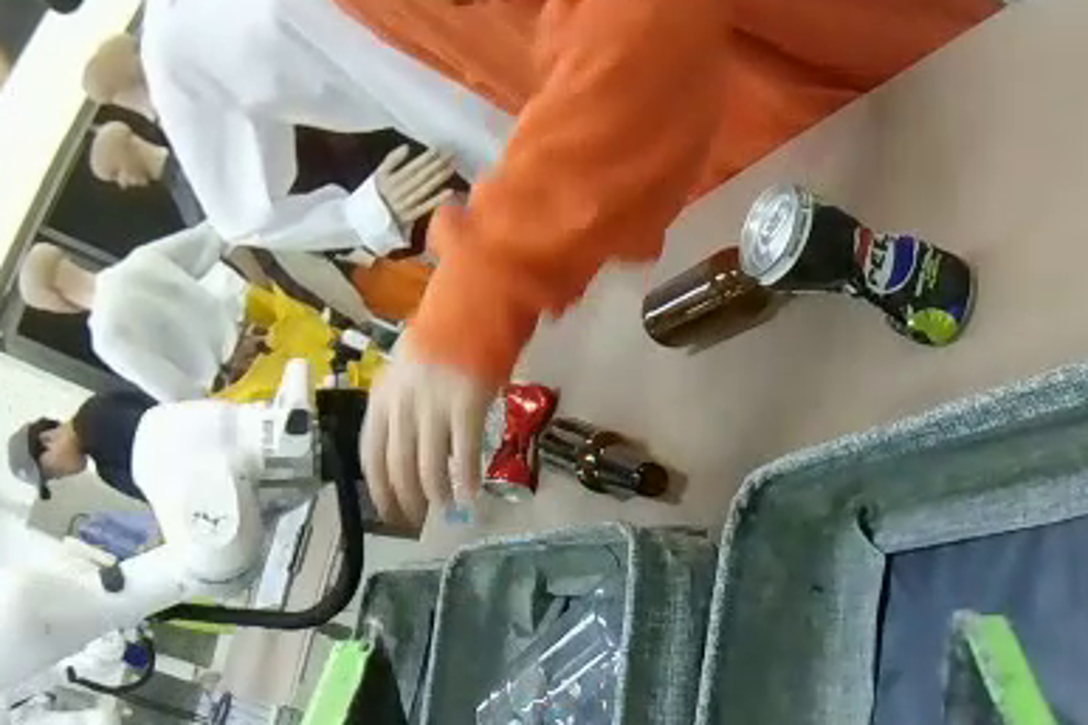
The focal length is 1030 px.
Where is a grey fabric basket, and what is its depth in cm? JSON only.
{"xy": [503, 582], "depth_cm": 83.9}
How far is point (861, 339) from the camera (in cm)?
64.9
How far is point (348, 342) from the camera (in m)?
2.854
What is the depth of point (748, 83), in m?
0.832
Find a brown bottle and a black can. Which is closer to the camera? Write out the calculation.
Brown bottle: at (708, 306), depth ≈ 77.3 cm
Black can: at (801, 244), depth ≈ 51.3 cm
Depths: 51.3 < 77.3
Answer: black can
